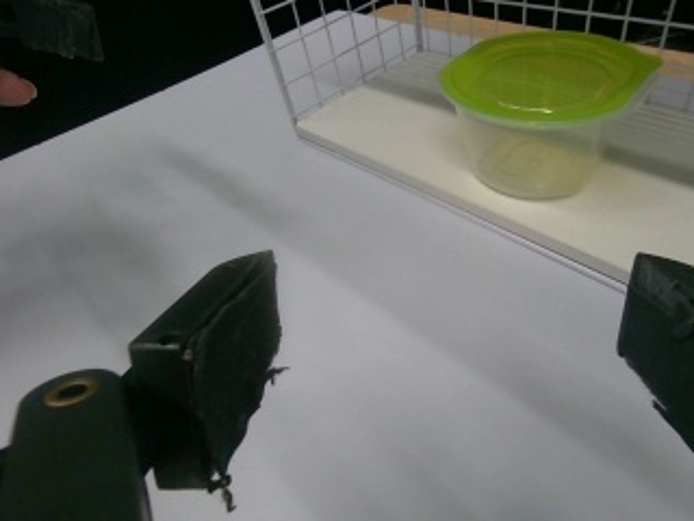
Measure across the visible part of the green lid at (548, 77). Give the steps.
Actual span ≈ 10.4 cm
Endpoints: (441, 72), (644, 83)
Apparent span = sqrt((644 - 441)^2 + (83 - 72)^2) = 203 px
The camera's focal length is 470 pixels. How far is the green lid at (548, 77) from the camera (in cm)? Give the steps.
Depth = focal length * actual span / apparent span = 470 * 10.4 / 203 = 24.1 cm
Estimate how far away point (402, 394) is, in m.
0.213
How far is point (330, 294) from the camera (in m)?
0.261
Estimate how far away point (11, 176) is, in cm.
40.3
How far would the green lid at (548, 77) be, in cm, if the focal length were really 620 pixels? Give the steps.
Depth = focal length * actual span / apparent span = 620 * 10.4 / 203 = 31.8 cm
